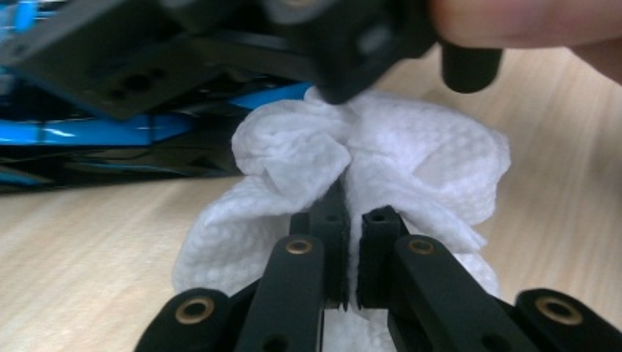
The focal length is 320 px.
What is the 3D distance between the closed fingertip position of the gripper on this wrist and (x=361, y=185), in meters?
0.040

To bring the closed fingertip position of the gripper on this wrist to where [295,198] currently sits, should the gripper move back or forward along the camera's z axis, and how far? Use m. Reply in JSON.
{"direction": "back", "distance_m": 0.040}

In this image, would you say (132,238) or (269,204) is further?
(132,238)

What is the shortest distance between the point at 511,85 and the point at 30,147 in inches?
8.13

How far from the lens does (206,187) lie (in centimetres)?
10.6

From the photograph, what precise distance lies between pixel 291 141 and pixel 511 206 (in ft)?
0.376

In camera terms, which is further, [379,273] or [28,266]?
[28,266]

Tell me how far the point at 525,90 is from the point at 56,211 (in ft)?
0.716

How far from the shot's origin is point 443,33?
49 millimetres

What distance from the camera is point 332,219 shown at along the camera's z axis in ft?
0.219

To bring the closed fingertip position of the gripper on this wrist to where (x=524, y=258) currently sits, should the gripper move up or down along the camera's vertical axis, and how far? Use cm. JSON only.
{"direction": "down", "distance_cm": 2.8}

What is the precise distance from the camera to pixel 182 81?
63 mm

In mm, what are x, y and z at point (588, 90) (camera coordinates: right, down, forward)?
(170, -52, 192)

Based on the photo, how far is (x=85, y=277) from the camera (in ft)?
0.285

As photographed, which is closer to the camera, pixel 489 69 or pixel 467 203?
pixel 467 203

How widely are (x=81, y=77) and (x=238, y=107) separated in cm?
3.6

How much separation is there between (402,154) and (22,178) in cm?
9.9

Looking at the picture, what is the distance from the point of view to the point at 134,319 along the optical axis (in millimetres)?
86

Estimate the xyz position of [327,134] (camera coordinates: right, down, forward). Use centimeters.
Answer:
(0.4, -1.0, 7.7)

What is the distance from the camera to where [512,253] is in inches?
5.08

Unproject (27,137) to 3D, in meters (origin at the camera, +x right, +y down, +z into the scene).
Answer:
(-0.067, -0.009, 0.074)

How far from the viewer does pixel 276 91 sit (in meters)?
0.093

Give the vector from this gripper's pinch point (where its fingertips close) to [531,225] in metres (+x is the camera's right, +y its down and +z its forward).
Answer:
(0.086, 0.015, 0.025)

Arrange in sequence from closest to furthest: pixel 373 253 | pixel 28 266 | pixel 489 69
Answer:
pixel 373 253, pixel 28 266, pixel 489 69

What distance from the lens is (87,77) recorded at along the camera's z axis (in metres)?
0.061

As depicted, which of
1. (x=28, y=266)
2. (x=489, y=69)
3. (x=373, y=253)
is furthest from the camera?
(x=489, y=69)

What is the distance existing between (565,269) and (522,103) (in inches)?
3.41
